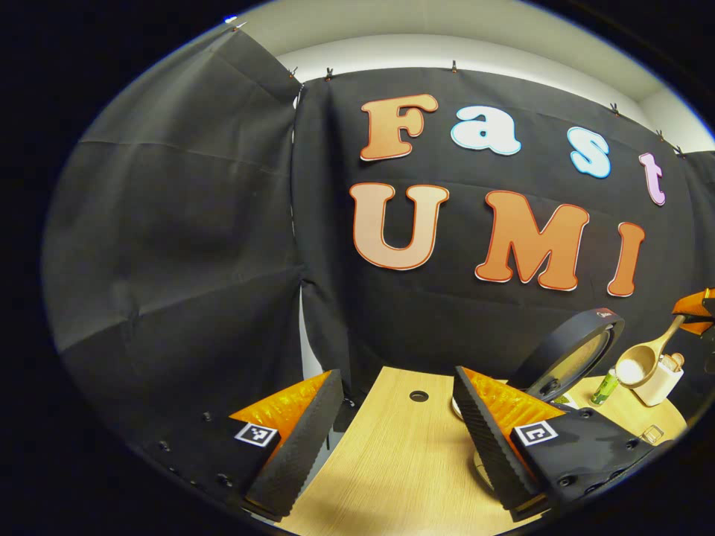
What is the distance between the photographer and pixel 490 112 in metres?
0.548

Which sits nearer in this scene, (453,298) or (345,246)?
(453,298)

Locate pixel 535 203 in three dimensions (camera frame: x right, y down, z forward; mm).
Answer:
(532, -232, 548)

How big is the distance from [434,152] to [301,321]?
88.1cm

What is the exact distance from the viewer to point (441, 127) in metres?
0.625

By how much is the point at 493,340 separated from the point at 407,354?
1.097 feet

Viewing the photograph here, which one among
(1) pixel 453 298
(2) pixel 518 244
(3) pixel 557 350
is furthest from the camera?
(1) pixel 453 298

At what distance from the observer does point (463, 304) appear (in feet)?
2.292

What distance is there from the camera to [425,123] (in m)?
0.641

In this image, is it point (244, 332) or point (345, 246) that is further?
point (345, 246)

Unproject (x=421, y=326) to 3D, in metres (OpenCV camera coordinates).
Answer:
(0.222, 0.234, 0.789)

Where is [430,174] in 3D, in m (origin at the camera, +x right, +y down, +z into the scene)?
(0.217, -0.336, 0.667)

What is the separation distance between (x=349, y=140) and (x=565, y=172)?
30.23 inches

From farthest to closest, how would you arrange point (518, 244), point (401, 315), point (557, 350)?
point (401, 315) → point (518, 244) → point (557, 350)

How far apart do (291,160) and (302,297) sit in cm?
61.8

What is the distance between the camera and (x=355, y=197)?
0.789 m

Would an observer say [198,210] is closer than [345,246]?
Yes

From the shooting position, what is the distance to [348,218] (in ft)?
2.745

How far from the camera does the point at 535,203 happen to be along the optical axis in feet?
1.802

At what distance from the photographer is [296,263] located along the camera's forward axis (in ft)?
2.913

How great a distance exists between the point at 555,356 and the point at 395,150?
0.772 meters

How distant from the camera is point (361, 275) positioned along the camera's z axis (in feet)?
2.854
